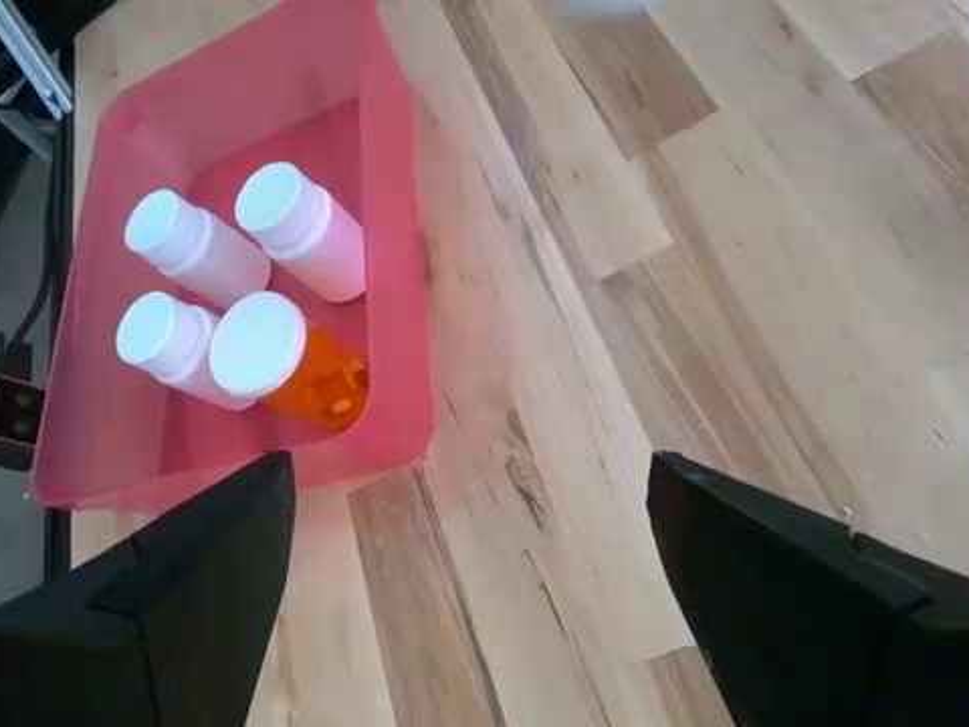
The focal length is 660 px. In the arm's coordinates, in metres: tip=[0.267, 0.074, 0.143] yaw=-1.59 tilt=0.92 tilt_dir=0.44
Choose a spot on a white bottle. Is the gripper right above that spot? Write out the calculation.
White bottle: at (293, 219)
Where the gripper would land: (667, 577)
Offset right in the image ≈ -0.120 m
Offset up in the image ≈ 0.149 m
Image right, in the arm's axes = (cos(yaw), sin(yaw)) = (cos(-1.59), sin(-1.59)) = (-0.019, -1.000)
Image up, in the arm's axes = (-sin(yaw), cos(yaw)) = (1.000, -0.019)
Move = offset right × image right + offset up × image up = -0.120 × (-0.019, -1.000) + 0.149 × (1.000, -0.019) = (0.151, 0.117) m
Goal = tip + move = (0.267, 0.074) + (0.151, 0.117) = (0.418, 0.191) m
Length of the move = √(0.151² + 0.117²) = 0.191 m
Lined up (within 0.02 m)? 0.191 ≥ 0.02, so no
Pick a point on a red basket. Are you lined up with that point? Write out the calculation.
Red basket: at (293, 93)
Where the gripper would land: (667, 577)
Offset right in the image ≈ -0.167 m
Offset up in the image ≈ 0.285 m
Image right, in the arm's axes = (cos(yaw), sin(yaw)) = (cos(-1.59), sin(-1.59)) = (-0.019, -1.000)
Image up, in the arm's axes = (-sin(yaw), cos(yaw)) = (1.000, -0.019)
Move = offset right × image right + offset up × image up = -0.167 × (-0.019, -1.000) + 0.285 × (1.000, -0.019) = (0.288, 0.162) m
Goal = tip + move = (0.267, 0.074) + (0.288, 0.162) = (0.555, 0.236) m
Length of the move = √(0.288² + 0.162²) = 0.330 m
Lined up (within 0.02 m)? 0.330 ≥ 0.02, so no
